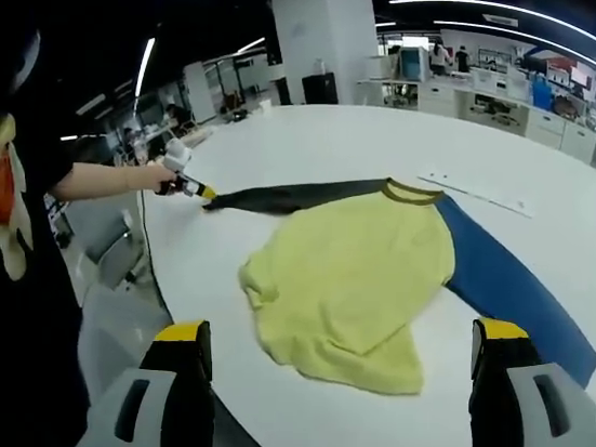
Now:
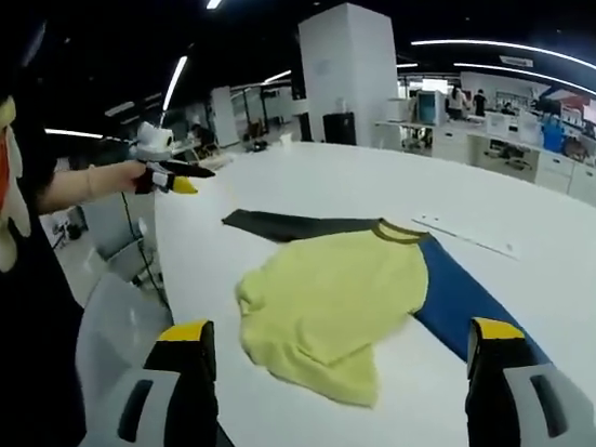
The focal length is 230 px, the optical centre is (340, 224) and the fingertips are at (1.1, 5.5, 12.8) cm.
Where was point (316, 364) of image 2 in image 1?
[350, 355]
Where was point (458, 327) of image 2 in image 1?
[491, 295]
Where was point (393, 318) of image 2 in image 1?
[424, 291]
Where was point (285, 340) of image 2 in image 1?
[311, 333]
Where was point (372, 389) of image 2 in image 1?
[416, 374]
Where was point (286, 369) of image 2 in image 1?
[317, 366]
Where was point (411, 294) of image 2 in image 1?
[438, 262]
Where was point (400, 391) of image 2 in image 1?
[447, 370]
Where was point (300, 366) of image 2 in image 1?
[333, 361]
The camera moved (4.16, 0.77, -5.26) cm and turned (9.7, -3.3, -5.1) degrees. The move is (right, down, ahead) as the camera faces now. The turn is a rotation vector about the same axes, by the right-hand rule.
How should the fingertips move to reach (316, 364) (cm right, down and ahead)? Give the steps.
Match in image 1: (350, 355)
Lens distortion: too large to triangulate
Estimated depth ~ 25.5 cm
Right of the camera ~ -3.2 cm
Down from the camera ~ 18.1 cm
Offset = (right, down, depth) - fingertips = (-3.2, 18.1, 25.5) - (1.1, 5.5, 12.8) = (-4.3, 12.6, 12.7) cm
Between the fingers? no
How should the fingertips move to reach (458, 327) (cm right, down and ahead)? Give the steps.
Match in image 1: (491, 295)
Lens distortion: too large to triangulate
Estimated depth ~ 28.3 cm
Right of the camera ~ 17.4 cm
Down from the camera ~ 15.3 cm
Offset = (right, down, depth) - fingertips = (17.4, 15.3, 28.3) - (1.1, 5.5, 12.8) = (16.3, 9.8, 15.5) cm
Between the fingers? no
